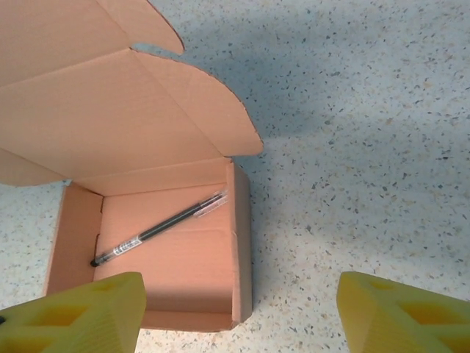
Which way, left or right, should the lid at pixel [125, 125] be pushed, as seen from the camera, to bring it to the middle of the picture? Right.
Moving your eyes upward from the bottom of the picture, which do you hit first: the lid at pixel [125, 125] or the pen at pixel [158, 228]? The pen.
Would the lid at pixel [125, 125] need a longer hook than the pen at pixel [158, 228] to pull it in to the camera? No.
